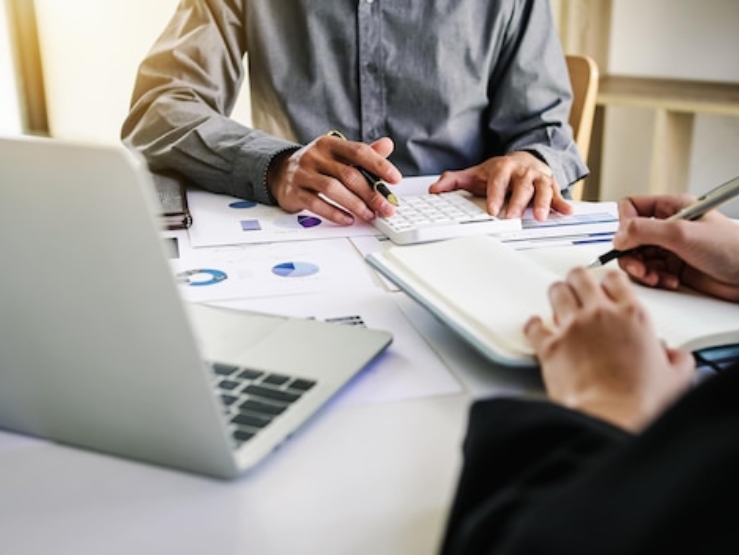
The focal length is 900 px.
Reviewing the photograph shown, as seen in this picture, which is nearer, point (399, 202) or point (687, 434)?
point (687, 434)

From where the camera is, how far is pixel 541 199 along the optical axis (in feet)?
3.59

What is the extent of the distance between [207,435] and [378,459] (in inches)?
4.4

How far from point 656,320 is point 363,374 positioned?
0.79 feet

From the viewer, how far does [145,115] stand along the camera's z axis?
1.34 meters

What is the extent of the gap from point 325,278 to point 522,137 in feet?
2.21

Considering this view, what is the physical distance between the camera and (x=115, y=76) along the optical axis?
3.02m

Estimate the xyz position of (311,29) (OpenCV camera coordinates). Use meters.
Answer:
(-0.09, -0.40, 1.45)

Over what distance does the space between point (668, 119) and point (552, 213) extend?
4.30ft

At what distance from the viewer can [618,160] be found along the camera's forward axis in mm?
2724

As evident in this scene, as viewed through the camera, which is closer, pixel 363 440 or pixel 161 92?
pixel 363 440

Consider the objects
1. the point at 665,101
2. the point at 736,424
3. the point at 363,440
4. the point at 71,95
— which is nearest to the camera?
the point at 736,424

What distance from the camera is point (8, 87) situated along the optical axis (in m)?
3.10

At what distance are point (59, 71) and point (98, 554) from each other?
2887 millimetres

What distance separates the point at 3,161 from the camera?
500 mm

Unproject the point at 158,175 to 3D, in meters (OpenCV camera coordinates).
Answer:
(-0.29, -0.14, 1.26)

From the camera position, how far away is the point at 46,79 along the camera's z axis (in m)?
3.13

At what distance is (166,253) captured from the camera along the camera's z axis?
1.53 feet

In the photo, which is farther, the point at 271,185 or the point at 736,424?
the point at 271,185

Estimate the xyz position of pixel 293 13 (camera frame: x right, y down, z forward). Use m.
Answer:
(-0.12, -0.43, 1.47)

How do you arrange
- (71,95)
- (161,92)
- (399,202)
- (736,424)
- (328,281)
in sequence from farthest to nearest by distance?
1. (71,95)
2. (161,92)
3. (399,202)
4. (328,281)
5. (736,424)

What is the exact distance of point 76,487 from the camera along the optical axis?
55 centimetres

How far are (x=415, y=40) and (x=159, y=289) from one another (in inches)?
41.9
